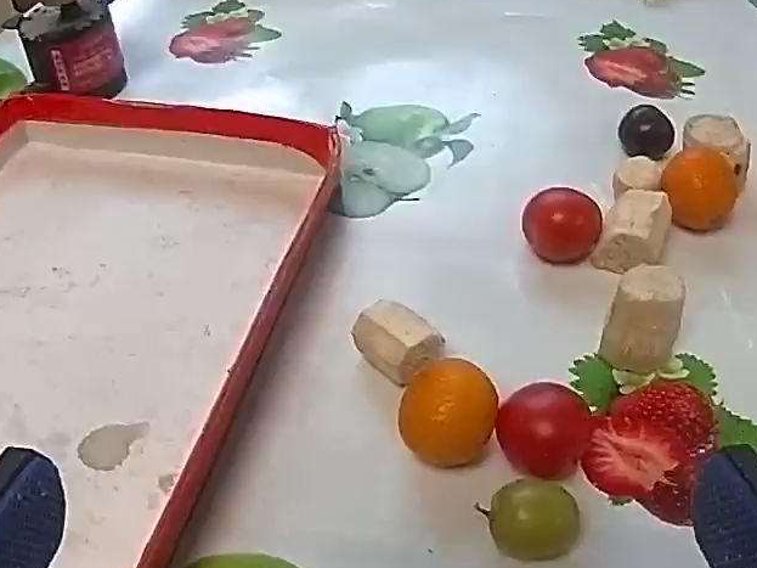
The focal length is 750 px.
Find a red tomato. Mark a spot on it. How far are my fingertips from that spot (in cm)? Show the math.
Where the fingertips would meet: at (374, 431), depth ≈ 13.1 cm
Red tomato: at (544, 423), depth ≈ 23.0 cm
Ahead = object depth − fingertip depth = 23.0 − 13.1 = 9.9 cm
Right of the fingertips ≈ 5.4 cm
Down from the fingertips ≈ 2.5 cm
Distance = √(ahead² + right² + down²) = √(9.9² + 5.4² + 2.5²) = 11.6 cm
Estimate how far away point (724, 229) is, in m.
0.325
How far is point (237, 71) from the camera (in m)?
0.445
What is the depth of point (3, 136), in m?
0.385
